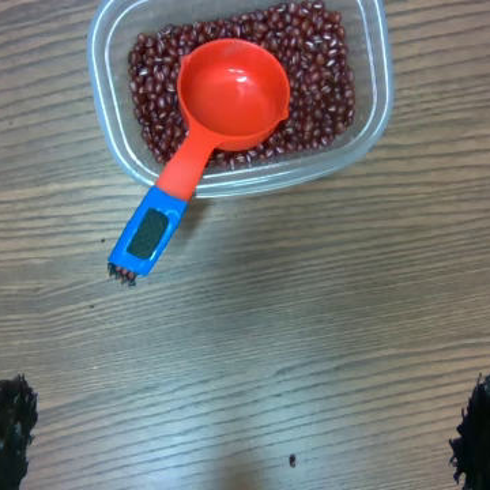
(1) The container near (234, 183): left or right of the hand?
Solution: left
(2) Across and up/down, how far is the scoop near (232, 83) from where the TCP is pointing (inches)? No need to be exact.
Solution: 1 inch left, 2 inches up
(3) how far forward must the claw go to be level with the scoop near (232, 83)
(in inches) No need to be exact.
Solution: 8 inches
